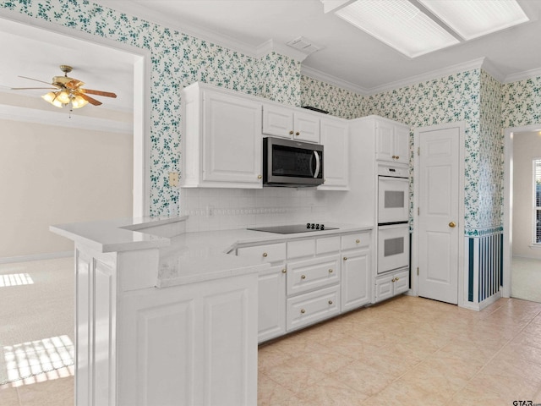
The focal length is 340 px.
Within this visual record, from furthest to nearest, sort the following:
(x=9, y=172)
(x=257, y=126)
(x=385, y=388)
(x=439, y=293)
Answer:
1. (x=9, y=172)
2. (x=439, y=293)
3. (x=257, y=126)
4. (x=385, y=388)

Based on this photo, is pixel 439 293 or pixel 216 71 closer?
pixel 216 71

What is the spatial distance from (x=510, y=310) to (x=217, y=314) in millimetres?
3927

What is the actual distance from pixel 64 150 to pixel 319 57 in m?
5.17

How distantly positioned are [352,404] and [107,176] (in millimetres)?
6481

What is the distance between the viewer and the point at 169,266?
53.0 inches

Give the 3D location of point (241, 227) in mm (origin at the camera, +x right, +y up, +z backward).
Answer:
(-295, -243, -3443)

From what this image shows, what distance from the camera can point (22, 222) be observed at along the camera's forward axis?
6039 millimetres

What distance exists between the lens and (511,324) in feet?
11.1

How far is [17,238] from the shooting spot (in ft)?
19.7

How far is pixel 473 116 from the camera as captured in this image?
387 centimetres

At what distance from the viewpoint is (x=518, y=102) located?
166 inches

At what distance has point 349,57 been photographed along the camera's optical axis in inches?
150

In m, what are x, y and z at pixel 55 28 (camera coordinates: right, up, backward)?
(-1.53, 1.24, -2.42)

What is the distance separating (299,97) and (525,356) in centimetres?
304

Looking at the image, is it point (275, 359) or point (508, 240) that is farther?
point (508, 240)

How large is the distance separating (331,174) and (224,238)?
1.69 m

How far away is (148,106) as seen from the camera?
2.83m

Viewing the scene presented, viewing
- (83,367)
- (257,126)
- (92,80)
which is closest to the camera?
(83,367)

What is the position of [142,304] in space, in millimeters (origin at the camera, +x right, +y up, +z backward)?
(-412, -325, -1098)

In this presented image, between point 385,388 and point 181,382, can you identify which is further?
point 385,388

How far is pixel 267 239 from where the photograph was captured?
2795mm

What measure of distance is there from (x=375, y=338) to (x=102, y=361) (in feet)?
8.06
